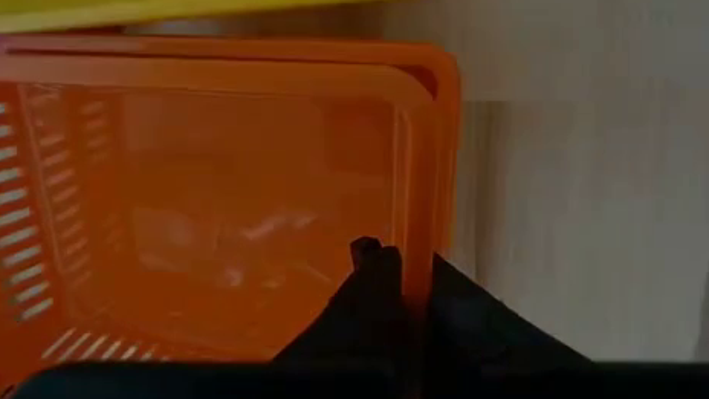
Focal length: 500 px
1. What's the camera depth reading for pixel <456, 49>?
Close to 6.8 inches.
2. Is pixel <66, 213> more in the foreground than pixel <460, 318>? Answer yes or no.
No.
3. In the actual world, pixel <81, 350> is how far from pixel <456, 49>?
Around 7.1 inches.
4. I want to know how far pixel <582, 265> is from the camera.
It's 7.4 inches away.
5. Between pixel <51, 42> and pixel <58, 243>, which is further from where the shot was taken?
I'd go with pixel <58, 243>.
